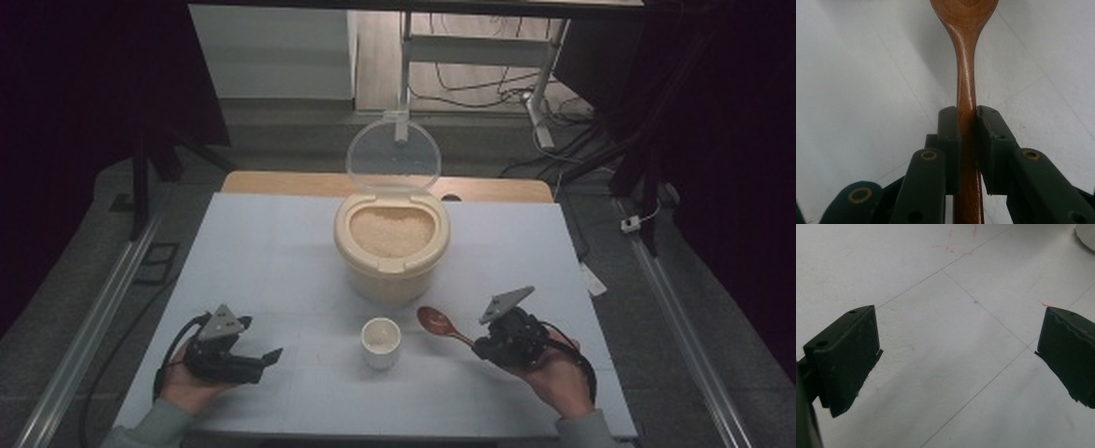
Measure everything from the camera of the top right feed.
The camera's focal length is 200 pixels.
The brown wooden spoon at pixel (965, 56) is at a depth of 4.0 inches.
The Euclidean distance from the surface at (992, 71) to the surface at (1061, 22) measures 2.8 inches.
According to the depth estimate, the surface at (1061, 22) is 6.3 inches from the camera.
